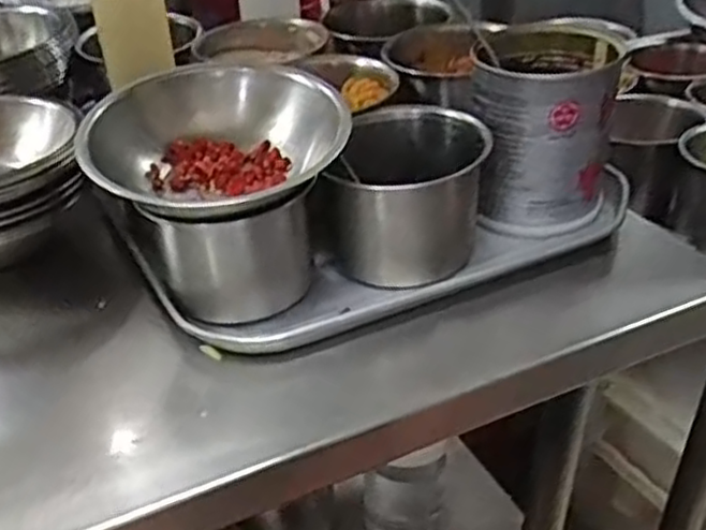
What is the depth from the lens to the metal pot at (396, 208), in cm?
54.8
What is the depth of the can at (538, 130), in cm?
56.5
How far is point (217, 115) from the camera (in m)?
0.47
